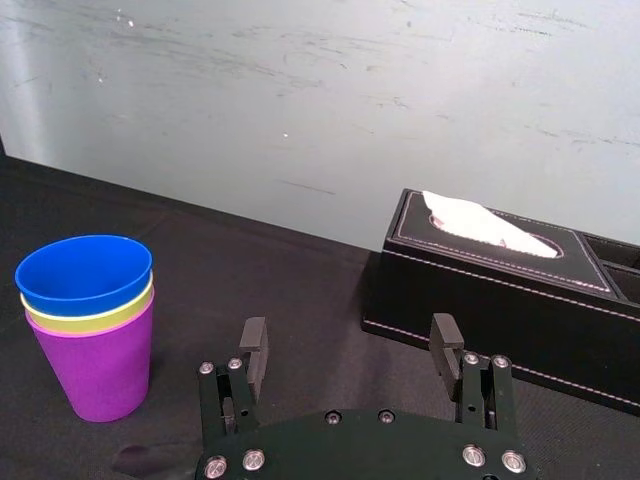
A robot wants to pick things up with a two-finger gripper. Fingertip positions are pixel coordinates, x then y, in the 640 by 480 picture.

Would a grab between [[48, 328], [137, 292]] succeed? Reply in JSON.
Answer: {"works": false, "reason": "too_narrow"}

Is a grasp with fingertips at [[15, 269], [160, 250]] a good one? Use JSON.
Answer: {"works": false, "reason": "misses"}

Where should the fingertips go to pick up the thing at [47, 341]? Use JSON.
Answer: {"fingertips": [[2, 326], [173, 292]]}

